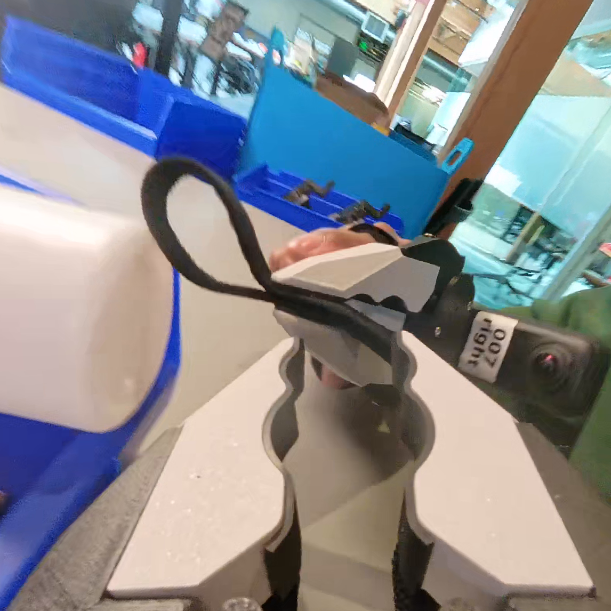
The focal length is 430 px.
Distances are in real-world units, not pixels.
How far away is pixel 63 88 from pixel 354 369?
732 millimetres

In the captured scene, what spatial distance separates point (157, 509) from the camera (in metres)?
0.07

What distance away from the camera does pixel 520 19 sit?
1502 mm

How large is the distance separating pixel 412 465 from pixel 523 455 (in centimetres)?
22.6

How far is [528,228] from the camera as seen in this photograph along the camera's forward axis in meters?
4.21

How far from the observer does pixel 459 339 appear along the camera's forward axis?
10.28 inches

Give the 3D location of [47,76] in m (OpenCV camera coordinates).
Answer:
(-0.346, -0.297, 0.705)

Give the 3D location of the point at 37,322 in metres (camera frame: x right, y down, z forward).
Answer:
(-0.070, 0.007, 0.124)

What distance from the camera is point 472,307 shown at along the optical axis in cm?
26.7

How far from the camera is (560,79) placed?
4.33 metres

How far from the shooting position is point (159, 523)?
2.75 inches

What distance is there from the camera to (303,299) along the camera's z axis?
0.509 feet
